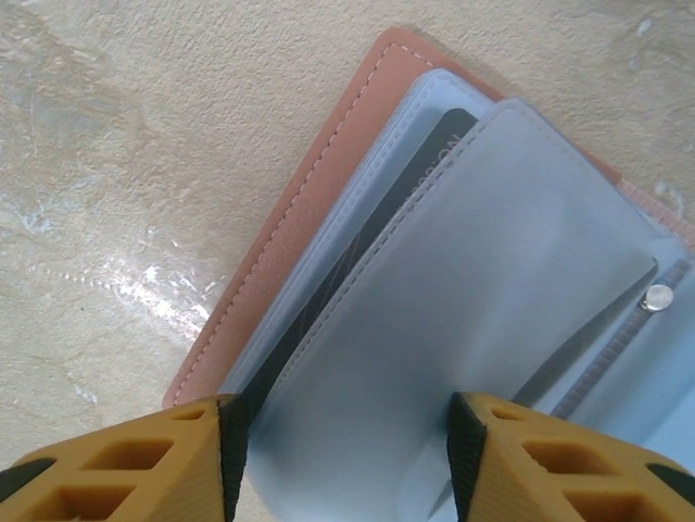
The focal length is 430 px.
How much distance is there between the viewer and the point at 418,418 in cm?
9.1

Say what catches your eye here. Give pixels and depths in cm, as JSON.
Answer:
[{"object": "small metal snap", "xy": [656, 295], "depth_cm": 8.9}, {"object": "black card", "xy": [364, 249], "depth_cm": 8.8}, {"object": "card holder", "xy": [292, 218], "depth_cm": 9.8}]

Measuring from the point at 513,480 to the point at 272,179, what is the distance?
0.242 feet

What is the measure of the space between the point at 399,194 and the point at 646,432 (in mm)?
74

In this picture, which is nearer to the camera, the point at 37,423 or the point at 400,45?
the point at 400,45

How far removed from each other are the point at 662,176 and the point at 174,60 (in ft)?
0.36

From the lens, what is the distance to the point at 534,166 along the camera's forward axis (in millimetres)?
81

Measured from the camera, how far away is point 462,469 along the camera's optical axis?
0.279 ft

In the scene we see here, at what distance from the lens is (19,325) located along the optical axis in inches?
4.23

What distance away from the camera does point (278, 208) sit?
0.10 meters

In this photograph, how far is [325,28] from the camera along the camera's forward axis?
0.298 feet

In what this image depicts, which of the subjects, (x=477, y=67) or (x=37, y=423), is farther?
(x=37, y=423)

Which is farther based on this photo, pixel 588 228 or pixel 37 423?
pixel 37 423

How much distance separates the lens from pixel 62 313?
106 mm

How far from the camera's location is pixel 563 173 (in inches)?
3.22

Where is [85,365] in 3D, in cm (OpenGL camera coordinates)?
(-6.6, -2.7, -10.8)

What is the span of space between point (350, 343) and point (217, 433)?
0.099ft

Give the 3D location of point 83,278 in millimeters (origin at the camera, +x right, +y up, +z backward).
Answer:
(-64, -5, -104)
